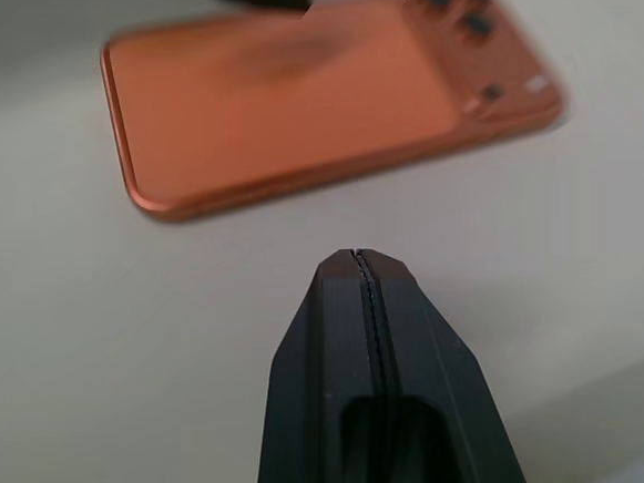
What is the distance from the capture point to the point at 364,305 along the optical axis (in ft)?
0.24

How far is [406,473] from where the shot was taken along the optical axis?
6.2cm

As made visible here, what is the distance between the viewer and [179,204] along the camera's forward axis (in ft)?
0.46

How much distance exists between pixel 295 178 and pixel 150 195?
0.05 metres

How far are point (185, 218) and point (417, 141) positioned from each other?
87mm

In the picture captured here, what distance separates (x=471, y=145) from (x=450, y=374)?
0.419ft

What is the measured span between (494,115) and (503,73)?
0.02m

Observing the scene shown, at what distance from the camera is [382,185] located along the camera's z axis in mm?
157

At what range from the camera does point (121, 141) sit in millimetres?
145

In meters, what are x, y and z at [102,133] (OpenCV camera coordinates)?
(-0.079, -0.039, 0.154)

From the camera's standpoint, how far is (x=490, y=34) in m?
0.19

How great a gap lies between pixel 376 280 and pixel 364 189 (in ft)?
0.27

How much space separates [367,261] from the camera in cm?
8.6

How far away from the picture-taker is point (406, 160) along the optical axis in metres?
0.16

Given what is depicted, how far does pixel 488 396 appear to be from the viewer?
6.1 cm

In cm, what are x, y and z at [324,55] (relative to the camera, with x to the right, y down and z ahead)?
(0.1, -7.4, 17.2)

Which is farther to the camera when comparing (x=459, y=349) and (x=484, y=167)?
(x=484, y=167)

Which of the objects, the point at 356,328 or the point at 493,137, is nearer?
the point at 356,328

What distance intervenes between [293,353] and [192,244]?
0.08 metres

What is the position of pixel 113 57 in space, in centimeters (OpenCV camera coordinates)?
(-7.6, -6.8, 15.6)

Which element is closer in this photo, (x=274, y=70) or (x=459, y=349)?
(x=459, y=349)
